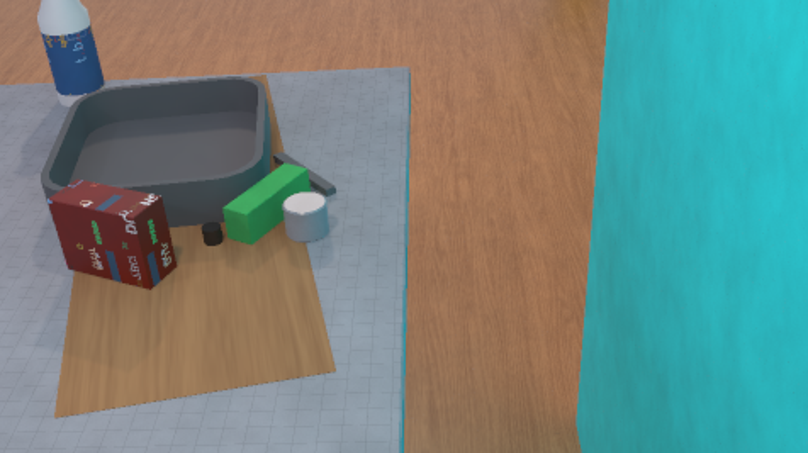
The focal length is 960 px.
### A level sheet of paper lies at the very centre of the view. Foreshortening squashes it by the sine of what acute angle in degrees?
31

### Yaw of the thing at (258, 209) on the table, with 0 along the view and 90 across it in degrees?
32

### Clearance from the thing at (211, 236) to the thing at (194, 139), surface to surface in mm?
24

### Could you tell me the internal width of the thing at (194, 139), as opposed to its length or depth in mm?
203

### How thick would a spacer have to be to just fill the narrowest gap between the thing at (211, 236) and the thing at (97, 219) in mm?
42

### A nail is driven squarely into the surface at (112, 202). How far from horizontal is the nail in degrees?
89

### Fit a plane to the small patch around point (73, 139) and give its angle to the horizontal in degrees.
88

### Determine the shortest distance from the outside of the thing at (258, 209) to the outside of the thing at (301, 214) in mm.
13

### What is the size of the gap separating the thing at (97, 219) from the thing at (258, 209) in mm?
61

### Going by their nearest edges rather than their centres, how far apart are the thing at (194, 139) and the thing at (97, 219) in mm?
25

